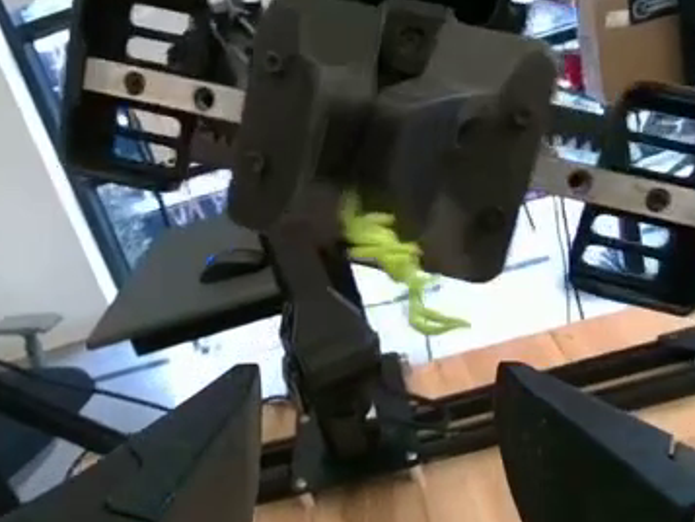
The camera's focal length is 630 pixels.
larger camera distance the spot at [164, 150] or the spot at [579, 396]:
The spot at [164, 150].
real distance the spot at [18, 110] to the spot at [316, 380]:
3.21 m.
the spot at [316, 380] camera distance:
0.55 m.
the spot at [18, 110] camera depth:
3.16 m.
